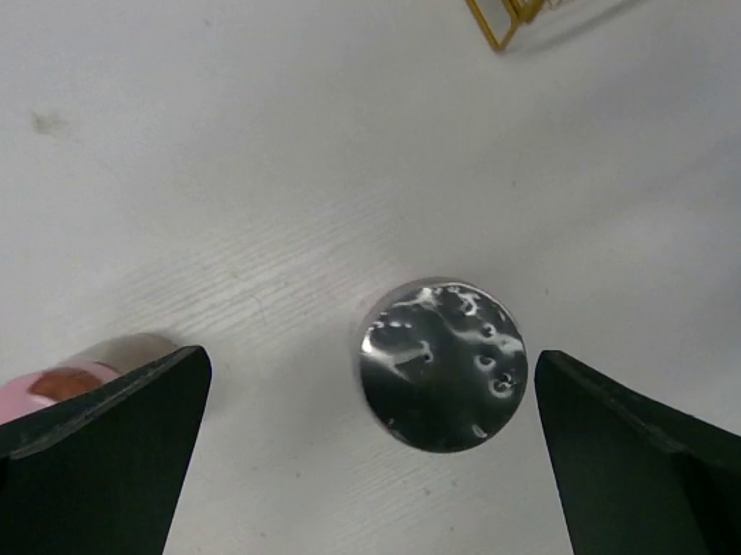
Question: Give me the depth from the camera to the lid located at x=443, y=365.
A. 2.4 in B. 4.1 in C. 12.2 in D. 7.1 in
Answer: D.

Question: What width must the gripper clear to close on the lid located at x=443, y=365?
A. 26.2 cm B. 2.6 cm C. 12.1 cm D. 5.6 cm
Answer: D.

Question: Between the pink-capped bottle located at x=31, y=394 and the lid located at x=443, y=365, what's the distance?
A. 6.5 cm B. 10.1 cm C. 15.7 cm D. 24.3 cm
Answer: C.

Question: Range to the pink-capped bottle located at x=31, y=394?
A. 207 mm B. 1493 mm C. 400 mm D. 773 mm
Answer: A.

